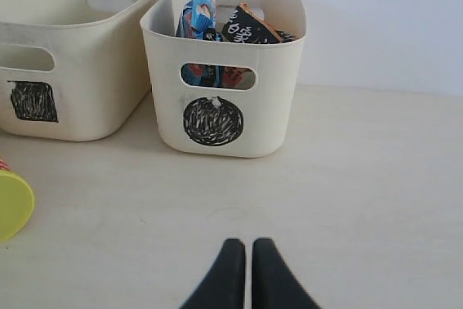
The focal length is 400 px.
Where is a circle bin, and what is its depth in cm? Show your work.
Location: (257, 110)
Opposite edges: (148, 64), (296, 77)
Apparent span = √((296 - 148)² + (77 - 64)²) = 149 px
True span ≈ 15.8 cm
Distance from the camera = focal length · true span / apparent span = 400 · 15.8 / 149 = 42.4 cm
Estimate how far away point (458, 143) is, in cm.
53.8
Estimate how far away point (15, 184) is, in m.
0.34
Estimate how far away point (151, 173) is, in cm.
44.7
